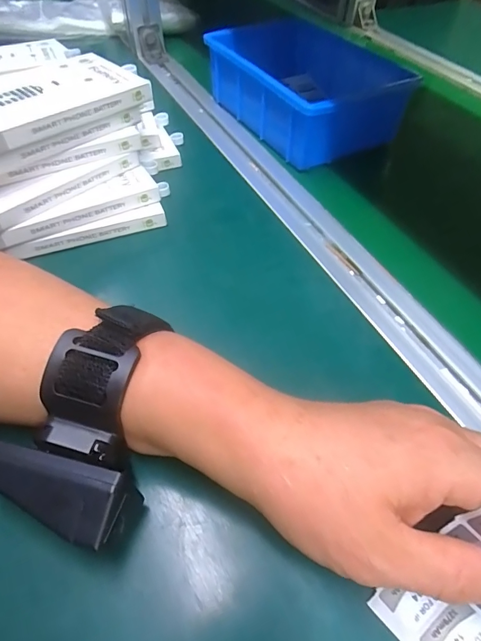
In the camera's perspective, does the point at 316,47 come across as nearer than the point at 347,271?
No

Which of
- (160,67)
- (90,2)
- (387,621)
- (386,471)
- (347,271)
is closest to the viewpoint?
(386,471)

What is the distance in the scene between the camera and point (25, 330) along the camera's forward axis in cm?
18.2

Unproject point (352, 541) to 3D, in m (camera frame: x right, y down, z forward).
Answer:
(0.039, 0.077, 0.139)

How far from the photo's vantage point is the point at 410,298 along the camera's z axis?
0.288 meters

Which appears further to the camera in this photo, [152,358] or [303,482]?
[152,358]

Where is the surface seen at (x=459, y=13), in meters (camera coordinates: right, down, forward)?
(0.414, -0.580, 0.753)

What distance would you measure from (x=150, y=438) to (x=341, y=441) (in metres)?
0.080

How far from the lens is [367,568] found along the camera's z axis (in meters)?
0.138

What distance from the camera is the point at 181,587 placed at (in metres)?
0.178

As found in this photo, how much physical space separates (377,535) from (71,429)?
13.3 cm

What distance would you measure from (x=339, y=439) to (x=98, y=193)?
26.3 cm

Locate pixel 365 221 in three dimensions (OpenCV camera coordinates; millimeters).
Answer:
(113, -89, 360)

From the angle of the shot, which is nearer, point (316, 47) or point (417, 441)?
point (417, 441)

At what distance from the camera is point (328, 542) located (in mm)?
142

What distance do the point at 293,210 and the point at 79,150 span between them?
6.97 inches

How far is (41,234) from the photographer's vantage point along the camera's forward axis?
290 mm

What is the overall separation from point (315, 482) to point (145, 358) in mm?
87

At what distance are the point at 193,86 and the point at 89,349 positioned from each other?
447mm

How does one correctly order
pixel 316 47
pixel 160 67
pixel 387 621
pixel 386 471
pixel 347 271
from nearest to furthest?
pixel 386 471 → pixel 387 621 → pixel 347 271 → pixel 316 47 → pixel 160 67

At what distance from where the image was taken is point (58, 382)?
0.552 feet

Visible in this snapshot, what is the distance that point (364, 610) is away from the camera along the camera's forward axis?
171 millimetres

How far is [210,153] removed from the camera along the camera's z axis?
39.8 centimetres
